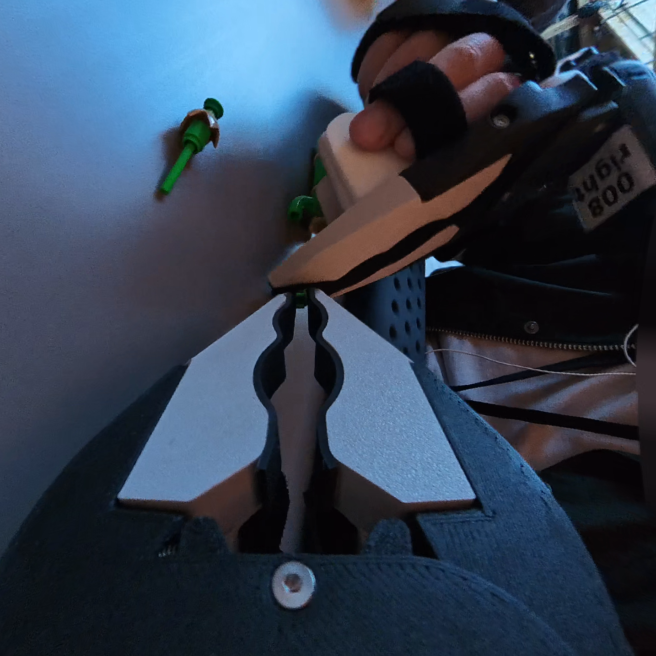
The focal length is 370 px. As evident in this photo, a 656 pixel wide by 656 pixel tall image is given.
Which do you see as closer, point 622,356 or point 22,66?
point 22,66

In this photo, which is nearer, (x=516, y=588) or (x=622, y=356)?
(x=516, y=588)

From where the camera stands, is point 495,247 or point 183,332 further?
point 495,247

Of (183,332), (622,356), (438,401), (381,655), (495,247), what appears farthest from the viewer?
(495,247)

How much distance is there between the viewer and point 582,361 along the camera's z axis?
335mm

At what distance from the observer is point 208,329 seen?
0.421 ft

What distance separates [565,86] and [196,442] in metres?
0.168

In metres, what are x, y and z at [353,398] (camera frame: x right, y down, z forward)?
(0.005, 0.016, 0.086)

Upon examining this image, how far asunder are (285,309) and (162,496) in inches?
2.68

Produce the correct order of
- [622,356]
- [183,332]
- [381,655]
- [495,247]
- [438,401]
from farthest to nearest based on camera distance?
[495,247] → [622,356] → [183,332] → [438,401] → [381,655]

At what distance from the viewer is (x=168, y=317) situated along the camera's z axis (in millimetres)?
115

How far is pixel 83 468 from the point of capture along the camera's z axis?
0.067m

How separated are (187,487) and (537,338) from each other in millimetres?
363

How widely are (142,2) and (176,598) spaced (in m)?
0.180

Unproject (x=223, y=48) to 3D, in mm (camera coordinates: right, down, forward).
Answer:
(-49, -128, 167)

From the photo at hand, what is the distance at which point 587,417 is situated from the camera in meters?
0.313

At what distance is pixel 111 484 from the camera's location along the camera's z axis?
0.065m

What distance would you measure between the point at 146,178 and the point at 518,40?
0.162 meters

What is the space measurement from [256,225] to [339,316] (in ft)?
0.244

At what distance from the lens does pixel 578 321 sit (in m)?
0.348

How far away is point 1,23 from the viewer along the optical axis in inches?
3.40

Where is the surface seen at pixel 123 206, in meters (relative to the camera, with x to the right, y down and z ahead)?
(-0.062, -0.036, 0.107)

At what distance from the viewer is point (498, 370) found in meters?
0.354
